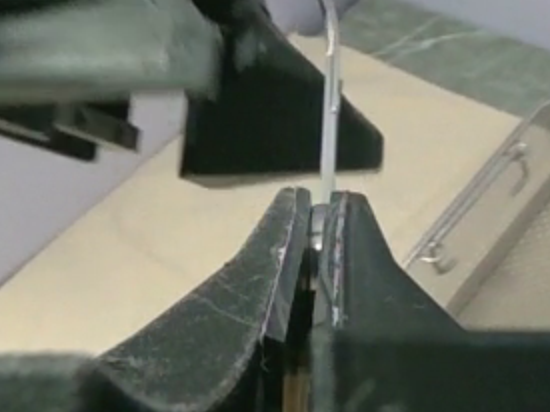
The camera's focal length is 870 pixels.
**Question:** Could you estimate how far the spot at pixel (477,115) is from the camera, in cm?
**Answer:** The depth is 78.7 cm.

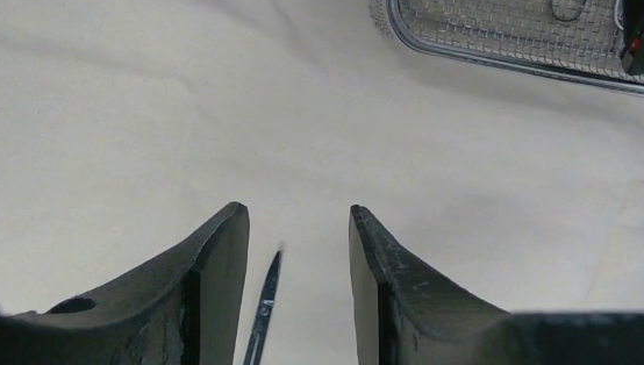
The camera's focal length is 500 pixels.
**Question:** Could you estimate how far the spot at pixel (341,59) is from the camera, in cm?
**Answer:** The depth is 29.2 cm.

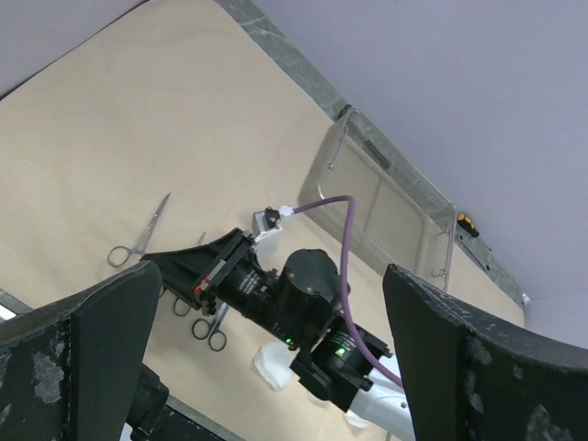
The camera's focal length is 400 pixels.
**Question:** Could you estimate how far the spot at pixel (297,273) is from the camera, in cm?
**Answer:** The depth is 39.2 cm.

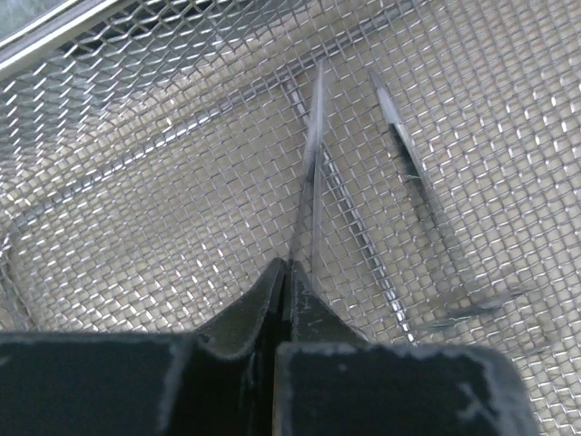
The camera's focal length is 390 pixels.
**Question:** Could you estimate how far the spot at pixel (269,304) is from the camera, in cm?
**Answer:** The depth is 9.6 cm.

